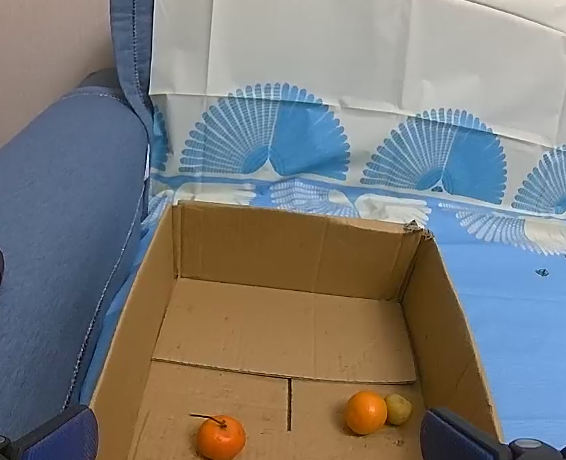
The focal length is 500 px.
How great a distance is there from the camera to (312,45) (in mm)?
743

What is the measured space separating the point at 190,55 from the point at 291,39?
157 millimetres

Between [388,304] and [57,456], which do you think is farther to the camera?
[388,304]

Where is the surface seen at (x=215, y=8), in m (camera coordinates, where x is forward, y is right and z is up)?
(0.716, -0.101, 0.347)

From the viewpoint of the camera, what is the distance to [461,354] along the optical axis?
0.391 meters

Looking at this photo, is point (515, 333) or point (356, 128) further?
point (356, 128)

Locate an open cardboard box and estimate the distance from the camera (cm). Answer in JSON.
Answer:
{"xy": [451, 325], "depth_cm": 42.9}

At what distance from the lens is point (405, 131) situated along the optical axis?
0.792 metres

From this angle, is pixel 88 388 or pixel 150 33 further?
pixel 150 33

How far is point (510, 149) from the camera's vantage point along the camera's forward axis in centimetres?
81.4

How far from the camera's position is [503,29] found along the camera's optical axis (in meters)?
0.742

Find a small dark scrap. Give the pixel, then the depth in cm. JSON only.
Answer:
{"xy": [541, 272], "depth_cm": 70.1}

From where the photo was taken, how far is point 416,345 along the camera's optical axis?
1.638 feet

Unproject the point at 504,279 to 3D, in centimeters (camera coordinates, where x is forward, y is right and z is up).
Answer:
(67.7, 32.5, -6.5)

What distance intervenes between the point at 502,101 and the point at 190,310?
630mm

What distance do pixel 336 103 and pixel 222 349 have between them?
1.500 ft

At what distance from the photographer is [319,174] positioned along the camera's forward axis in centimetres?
81.8

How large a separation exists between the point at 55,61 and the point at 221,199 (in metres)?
0.488

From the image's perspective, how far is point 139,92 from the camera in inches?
29.41

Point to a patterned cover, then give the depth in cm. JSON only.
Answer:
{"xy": [411, 65], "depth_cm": 75.9}
